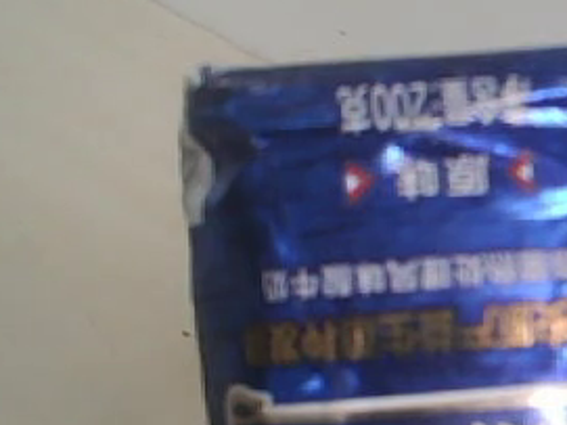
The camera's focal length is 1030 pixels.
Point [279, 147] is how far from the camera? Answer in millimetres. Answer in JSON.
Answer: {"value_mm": 86}
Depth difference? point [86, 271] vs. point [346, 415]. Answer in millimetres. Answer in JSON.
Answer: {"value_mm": 309}
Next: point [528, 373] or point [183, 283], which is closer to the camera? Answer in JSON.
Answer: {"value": "point [528, 373]"}
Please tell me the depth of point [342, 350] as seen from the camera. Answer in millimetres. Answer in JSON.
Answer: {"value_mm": 84}
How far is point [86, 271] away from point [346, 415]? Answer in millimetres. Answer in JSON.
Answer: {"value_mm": 318}
